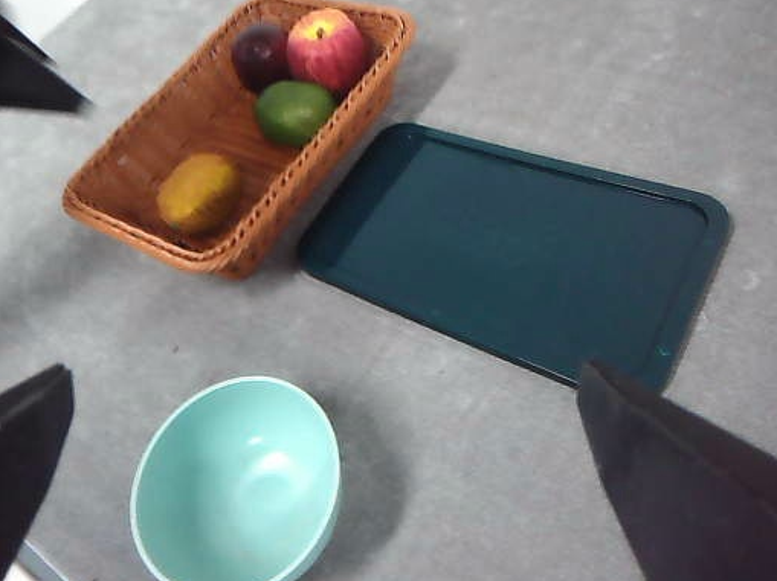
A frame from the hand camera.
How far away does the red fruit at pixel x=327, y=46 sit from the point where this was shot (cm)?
56.5 cm
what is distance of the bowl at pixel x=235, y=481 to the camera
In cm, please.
42.6 cm
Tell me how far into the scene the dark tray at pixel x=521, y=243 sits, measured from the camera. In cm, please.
48.0 cm
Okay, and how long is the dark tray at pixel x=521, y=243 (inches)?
10.6 in
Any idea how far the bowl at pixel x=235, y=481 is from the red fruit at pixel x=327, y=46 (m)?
0.339 m
